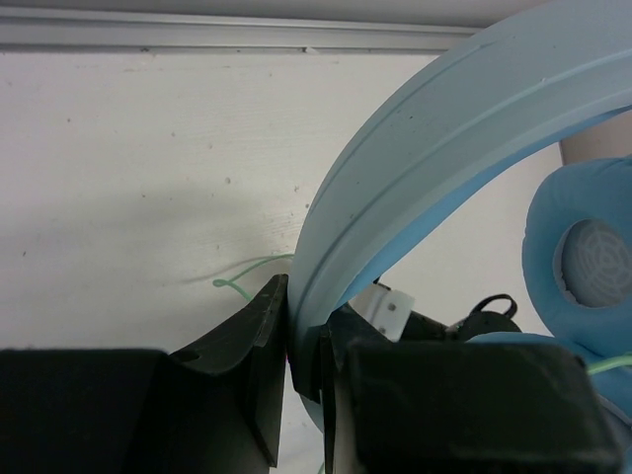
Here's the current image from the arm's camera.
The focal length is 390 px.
how far between the point at (149, 77) and the curved headband at (415, 159)
(in centimetres) Format: JSON
Answer: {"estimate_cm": 45.5}
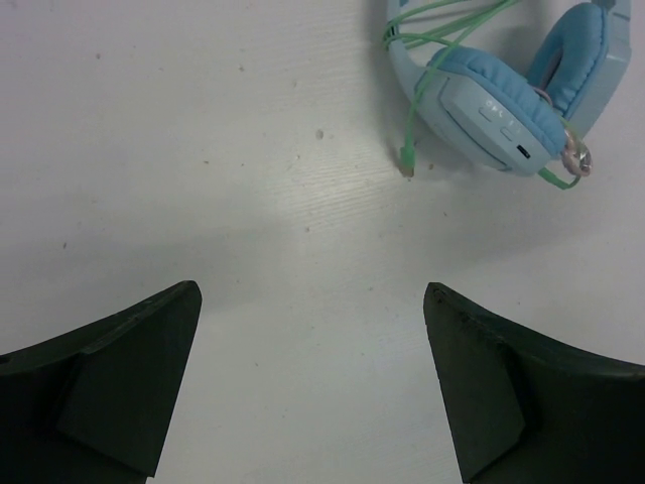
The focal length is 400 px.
how far between the point at (365, 213) and the point at (324, 384)
(in centimetres) Format: JSON
Answer: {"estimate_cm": 16.4}
